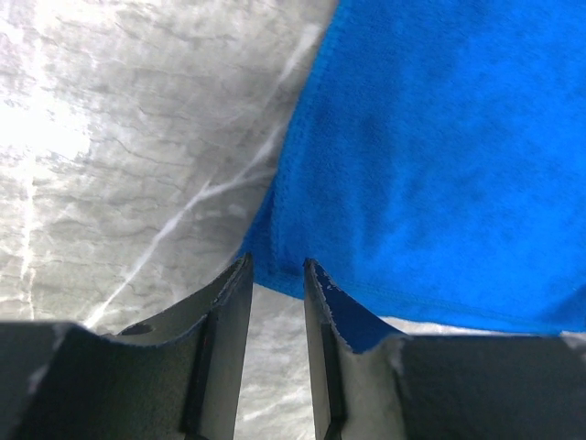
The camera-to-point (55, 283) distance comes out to 14 centimeters.
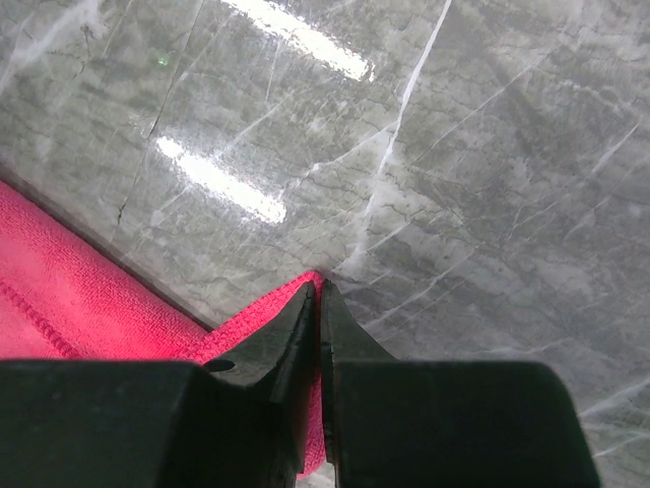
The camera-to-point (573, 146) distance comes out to 12 centimeters.
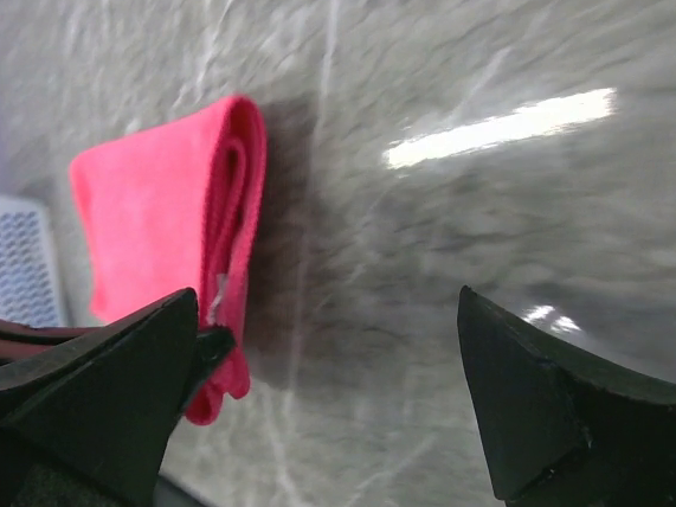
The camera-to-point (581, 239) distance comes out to 15 centimeters.
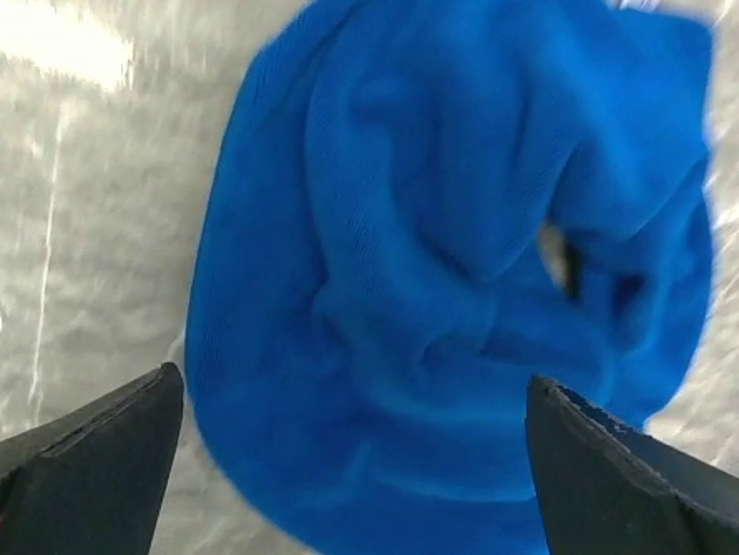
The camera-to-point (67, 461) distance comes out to 10 centimeters.
